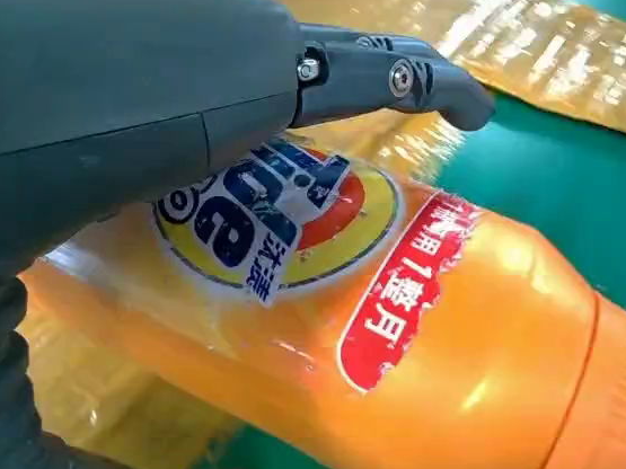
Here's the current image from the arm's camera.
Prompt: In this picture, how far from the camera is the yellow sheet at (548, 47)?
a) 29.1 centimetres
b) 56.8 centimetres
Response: a

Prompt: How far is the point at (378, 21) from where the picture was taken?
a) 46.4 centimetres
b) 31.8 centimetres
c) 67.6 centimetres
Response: b

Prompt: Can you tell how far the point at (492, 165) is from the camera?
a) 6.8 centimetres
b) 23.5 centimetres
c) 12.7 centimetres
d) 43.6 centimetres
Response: b

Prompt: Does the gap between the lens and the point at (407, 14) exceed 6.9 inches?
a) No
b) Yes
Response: b

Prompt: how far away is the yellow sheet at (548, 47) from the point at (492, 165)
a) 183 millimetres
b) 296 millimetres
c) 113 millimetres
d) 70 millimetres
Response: c

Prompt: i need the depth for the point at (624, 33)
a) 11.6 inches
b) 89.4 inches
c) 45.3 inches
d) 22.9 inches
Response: a

